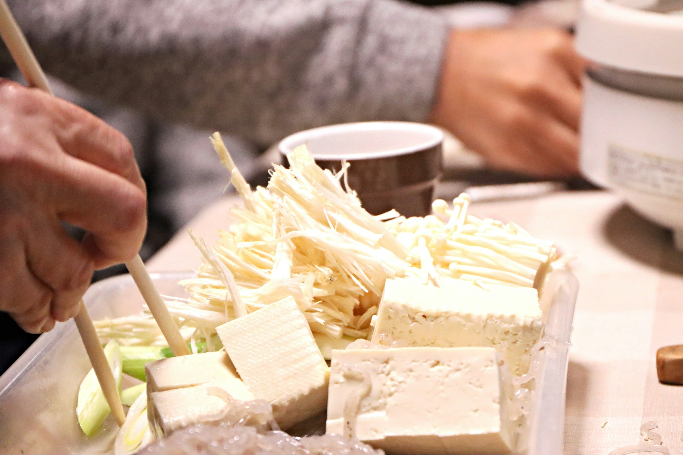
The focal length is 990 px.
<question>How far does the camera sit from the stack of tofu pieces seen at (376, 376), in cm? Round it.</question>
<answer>Roughly 32 cm</answer>
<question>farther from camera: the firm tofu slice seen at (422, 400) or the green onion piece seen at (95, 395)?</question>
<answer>The green onion piece</answer>
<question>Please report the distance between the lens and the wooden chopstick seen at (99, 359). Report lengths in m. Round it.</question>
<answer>Roughly 0.35 m</answer>
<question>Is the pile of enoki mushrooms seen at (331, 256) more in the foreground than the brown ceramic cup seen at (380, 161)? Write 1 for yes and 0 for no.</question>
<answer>1</answer>
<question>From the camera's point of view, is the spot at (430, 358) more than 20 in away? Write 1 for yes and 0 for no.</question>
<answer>0</answer>
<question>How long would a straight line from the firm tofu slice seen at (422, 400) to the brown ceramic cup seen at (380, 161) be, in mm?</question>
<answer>Roughly 152 mm</answer>
